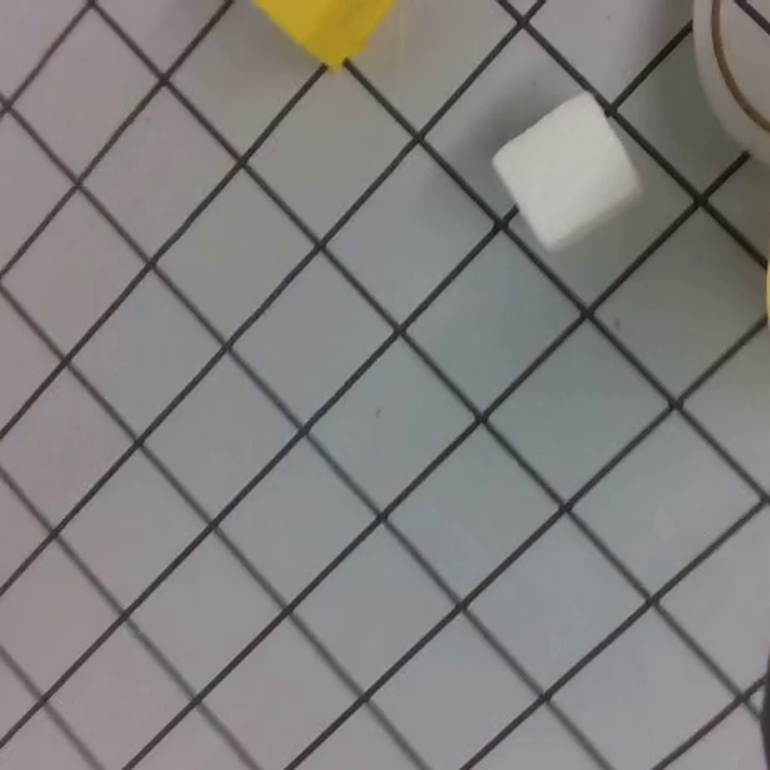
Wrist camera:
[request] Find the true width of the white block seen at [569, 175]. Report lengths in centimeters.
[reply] 3.4 cm, roughly.
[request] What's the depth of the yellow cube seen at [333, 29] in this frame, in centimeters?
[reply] Its depth is about 31.7 cm.
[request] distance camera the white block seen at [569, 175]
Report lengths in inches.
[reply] The depth is 11.7 in.
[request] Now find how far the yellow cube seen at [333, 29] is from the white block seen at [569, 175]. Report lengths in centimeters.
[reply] Around 8.9 cm.
